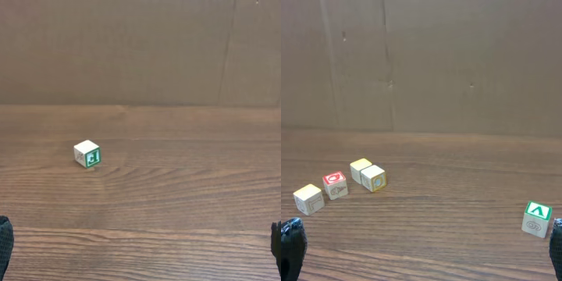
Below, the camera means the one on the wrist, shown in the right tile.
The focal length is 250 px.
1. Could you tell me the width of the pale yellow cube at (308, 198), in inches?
~1.6 inches
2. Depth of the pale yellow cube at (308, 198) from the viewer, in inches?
~14.5 inches
